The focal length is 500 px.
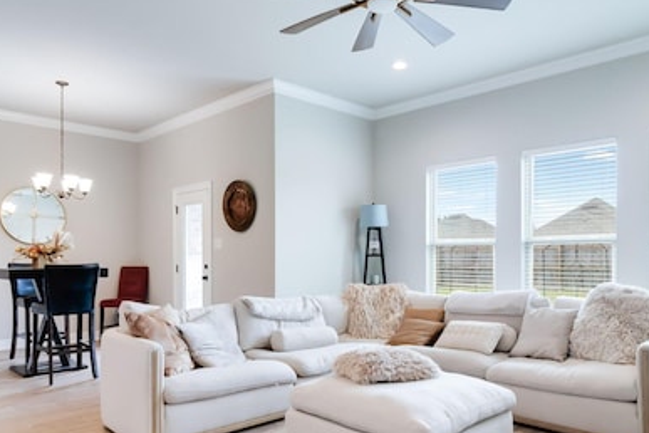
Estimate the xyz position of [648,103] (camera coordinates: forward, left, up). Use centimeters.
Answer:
(427, -273, 94)

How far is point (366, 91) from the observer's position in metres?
5.74

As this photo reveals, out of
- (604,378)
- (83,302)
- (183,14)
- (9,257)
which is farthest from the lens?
(9,257)

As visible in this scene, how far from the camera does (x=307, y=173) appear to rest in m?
5.64

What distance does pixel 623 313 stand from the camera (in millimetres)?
3373

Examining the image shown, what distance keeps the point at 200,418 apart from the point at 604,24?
419 centimetres

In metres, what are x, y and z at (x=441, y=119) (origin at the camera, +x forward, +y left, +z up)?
(5.72, -1.32, 1.06)

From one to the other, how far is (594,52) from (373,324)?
3154 millimetres

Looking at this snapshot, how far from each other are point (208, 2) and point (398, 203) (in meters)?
3.14

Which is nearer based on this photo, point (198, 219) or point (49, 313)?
point (49, 313)

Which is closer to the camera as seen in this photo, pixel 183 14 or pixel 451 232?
pixel 183 14

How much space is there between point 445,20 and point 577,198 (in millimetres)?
2053

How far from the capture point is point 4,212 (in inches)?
253

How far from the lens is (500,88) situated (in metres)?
5.23

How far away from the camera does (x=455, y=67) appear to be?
5.01 m

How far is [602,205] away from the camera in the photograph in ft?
14.8

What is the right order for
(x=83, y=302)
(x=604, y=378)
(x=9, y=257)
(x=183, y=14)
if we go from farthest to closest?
(x=9, y=257)
(x=83, y=302)
(x=183, y=14)
(x=604, y=378)

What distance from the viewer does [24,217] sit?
260 inches

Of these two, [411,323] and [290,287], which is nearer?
[411,323]

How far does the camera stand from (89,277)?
4.86 metres

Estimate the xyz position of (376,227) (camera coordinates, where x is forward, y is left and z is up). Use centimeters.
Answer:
(583, -61, -14)

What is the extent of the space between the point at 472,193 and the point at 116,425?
406 cm

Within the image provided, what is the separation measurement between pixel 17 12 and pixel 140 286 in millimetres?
4144
